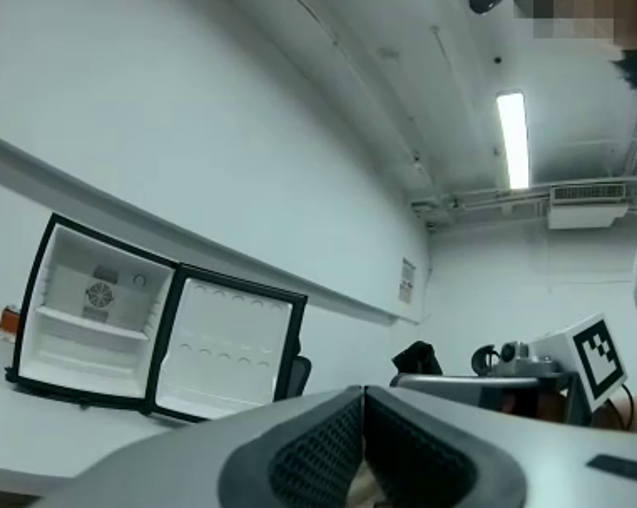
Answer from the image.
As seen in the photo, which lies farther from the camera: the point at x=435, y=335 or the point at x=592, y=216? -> The point at x=435, y=335.
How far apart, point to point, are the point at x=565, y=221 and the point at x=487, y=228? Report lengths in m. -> 1.10 meters.
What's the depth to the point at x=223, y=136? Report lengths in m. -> 1.47 meters.
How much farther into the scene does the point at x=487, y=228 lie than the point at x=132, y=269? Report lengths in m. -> 2.28 meters.
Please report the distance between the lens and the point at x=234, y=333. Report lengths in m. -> 0.74 meters.
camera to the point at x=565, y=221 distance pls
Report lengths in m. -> 2.16 meters.
